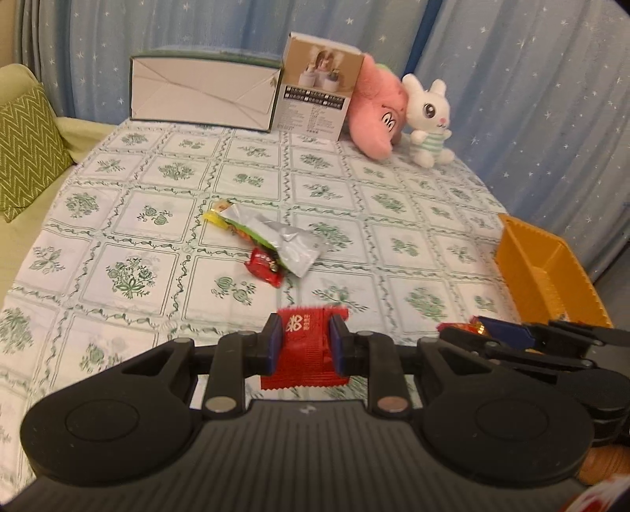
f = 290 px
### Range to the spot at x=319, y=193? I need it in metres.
0.403 metres or so.

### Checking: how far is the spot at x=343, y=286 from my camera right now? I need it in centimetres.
About 30.0 centimetres from the camera.

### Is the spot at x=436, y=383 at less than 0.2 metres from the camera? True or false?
true

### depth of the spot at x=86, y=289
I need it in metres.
It's roughly 0.215 metres from the lens.

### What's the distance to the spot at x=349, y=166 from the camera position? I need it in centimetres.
The camera is 48.8 centimetres from the spot at x=349, y=166.

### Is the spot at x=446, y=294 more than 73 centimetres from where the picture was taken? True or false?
false

